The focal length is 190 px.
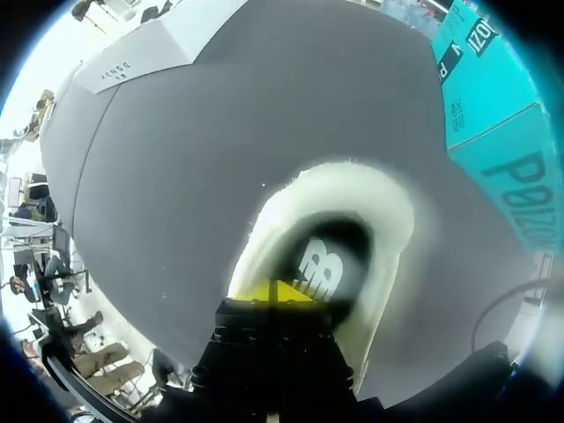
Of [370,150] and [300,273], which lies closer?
[300,273]

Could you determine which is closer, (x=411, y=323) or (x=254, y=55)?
(x=411, y=323)

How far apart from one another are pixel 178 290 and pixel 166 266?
3.0 centimetres

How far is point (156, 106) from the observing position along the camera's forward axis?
0.608 ft

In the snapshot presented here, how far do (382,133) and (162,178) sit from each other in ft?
0.78

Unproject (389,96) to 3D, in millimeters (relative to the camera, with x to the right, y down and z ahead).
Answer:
(128, -131, 148)

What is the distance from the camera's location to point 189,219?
173 millimetres

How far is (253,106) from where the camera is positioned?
167 millimetres

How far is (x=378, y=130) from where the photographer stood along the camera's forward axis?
0.495 ft

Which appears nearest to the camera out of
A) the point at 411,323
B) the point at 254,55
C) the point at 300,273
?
the point at 300,273

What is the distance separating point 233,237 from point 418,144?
21.4 centimetres

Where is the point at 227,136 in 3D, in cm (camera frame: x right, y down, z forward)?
(-4.8, -7.7, 16.9)

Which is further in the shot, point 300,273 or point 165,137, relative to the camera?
point 165,137

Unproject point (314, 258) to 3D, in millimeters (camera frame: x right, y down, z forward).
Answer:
(25, 29, 116)

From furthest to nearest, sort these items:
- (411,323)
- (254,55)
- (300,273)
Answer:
(254,55)
(411,323)
(300,273)

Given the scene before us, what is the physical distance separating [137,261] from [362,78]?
1.143 feet

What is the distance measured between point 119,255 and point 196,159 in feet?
0.60

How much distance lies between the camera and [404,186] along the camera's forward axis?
0.15 metres

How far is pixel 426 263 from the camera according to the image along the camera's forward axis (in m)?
0.14

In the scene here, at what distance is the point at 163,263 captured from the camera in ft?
0.58

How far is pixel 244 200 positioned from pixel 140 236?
0.474 ft

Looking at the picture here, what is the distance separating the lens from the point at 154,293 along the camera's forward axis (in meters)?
0.18

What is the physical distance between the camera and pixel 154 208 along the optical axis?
180mm
